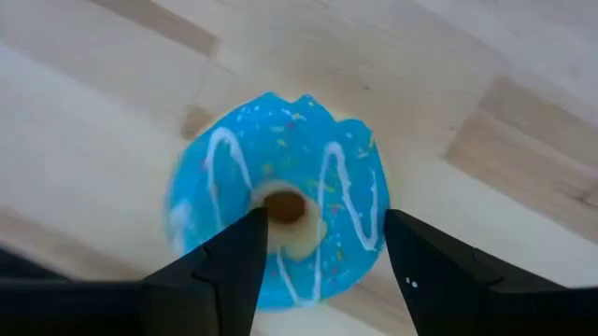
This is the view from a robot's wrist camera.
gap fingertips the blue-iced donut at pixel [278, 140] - 3.4 centimetres
